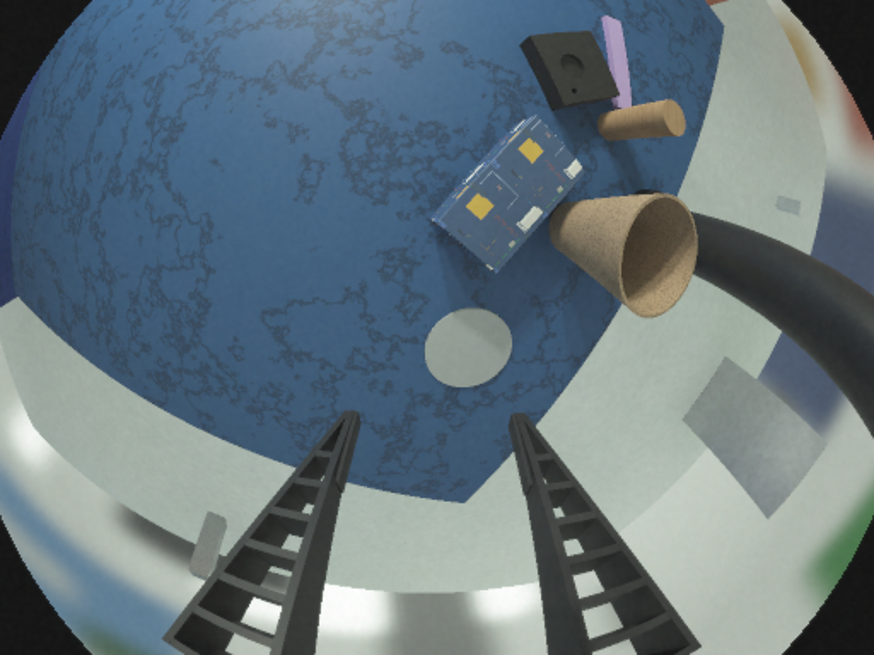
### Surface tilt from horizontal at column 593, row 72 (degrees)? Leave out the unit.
1

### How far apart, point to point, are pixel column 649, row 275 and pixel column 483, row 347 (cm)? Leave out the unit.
17

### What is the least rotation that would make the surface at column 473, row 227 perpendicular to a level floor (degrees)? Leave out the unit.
90

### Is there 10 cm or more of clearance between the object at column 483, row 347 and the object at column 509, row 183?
No

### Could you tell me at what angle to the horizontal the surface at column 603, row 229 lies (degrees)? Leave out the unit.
82

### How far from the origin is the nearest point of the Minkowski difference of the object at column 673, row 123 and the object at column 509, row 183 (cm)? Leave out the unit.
7

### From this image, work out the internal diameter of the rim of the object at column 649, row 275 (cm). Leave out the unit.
8

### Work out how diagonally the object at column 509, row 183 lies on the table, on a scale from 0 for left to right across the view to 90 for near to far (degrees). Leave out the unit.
50

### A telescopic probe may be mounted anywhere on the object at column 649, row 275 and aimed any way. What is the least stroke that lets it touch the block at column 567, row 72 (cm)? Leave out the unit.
9

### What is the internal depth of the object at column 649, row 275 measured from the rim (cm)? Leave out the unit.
12

